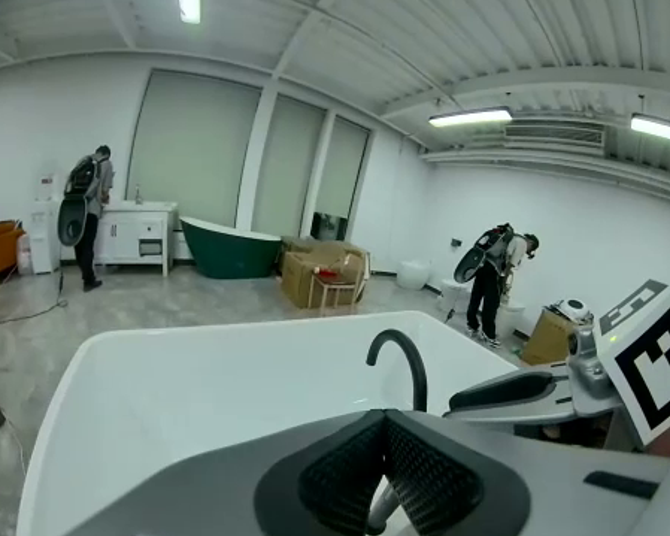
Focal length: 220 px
Pixel (434, 123) is it farther from camera than pixel (434, 278)? True or false?
False.
Measure how much further back pixel (551, 130) is relative to pixel (523, 405). A rough figure will do.
Around 1.6m.
Which object lies further away from the lens, pixel (317, 345) or pixel (421, 118)?
Pixel (421, 118).
